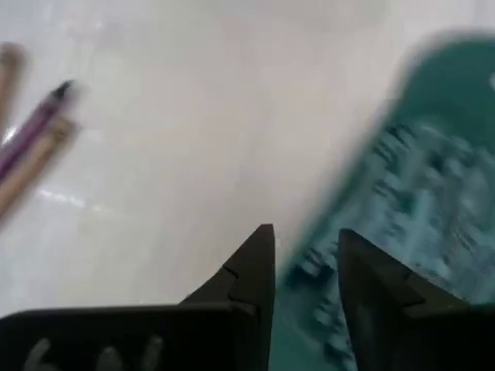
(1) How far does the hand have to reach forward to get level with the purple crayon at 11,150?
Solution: about 89 millimeters
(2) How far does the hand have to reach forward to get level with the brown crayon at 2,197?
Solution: about 76 millimeters
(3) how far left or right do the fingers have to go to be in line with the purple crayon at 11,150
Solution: 164 millimeters left
